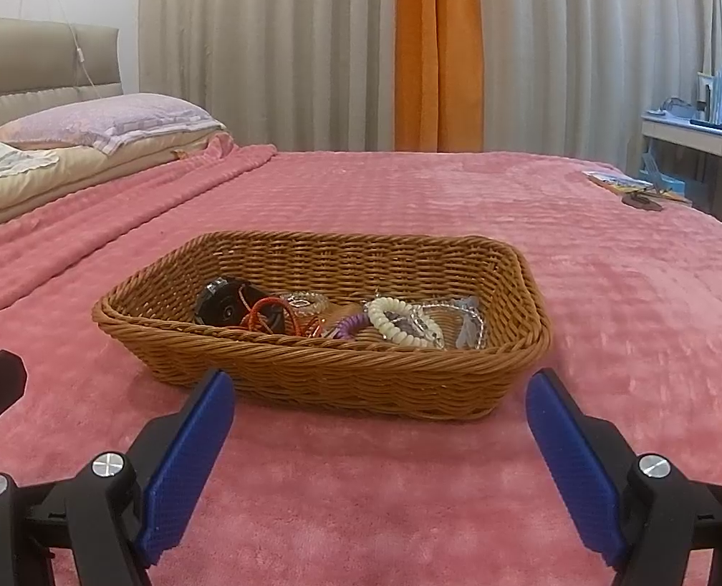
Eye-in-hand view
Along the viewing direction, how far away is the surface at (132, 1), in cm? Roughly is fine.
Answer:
Looks like 174 centimeters.
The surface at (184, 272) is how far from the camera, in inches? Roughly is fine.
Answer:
That's 14 inches.
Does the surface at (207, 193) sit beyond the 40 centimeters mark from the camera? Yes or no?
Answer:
yes
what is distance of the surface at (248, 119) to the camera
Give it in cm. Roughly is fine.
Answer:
Depth: 203 centimeters.
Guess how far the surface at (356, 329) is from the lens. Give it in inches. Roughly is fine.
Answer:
Roughly 12 inches.
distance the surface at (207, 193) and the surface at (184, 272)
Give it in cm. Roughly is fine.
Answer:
roughly 59 centimeters
